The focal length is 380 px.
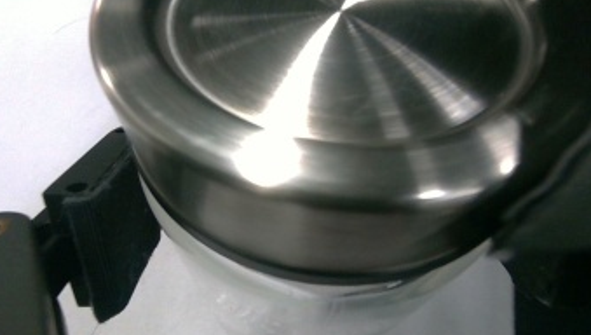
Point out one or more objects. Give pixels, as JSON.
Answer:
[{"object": "glass jar", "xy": [297, 316]}]

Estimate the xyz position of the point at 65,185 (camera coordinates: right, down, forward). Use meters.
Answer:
(-0.045, 0.004, 0.073)

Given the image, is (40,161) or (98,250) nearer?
(98,250)

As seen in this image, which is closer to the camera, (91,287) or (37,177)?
(91,287)

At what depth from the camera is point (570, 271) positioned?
7.0cm

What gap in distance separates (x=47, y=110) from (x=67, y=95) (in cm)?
1.8

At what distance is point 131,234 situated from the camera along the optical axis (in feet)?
0.278

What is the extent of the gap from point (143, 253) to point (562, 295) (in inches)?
3.56

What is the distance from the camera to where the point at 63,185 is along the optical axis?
73 mm

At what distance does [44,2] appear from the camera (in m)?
0.338

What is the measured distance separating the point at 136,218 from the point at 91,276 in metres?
0.016

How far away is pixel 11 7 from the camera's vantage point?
12.98 inches

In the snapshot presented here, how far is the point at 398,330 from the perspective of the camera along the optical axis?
194mm

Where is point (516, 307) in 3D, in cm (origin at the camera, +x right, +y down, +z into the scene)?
(12.1, 7.7, 20.5)

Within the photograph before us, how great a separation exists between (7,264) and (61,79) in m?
0.271

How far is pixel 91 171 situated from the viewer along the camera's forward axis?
7.8 cm

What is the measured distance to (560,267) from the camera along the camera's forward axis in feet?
0.228
